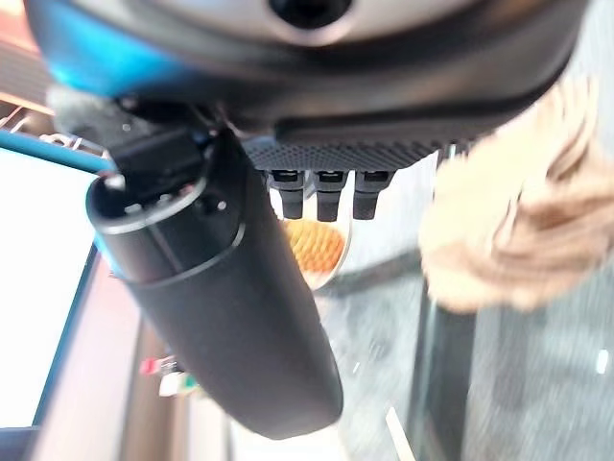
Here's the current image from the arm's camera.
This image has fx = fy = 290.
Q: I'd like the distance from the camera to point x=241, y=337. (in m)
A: The camera is 0.076 meters from point x=241, y=337.
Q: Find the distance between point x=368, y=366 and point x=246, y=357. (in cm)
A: Around 41.6 centimeters.
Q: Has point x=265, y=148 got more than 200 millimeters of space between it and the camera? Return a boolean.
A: false
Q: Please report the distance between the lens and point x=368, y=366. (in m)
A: Looks like 0.445 meters.
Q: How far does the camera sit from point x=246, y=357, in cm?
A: It's 8.0 centimeters away.
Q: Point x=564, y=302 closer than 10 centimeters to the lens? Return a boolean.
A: false
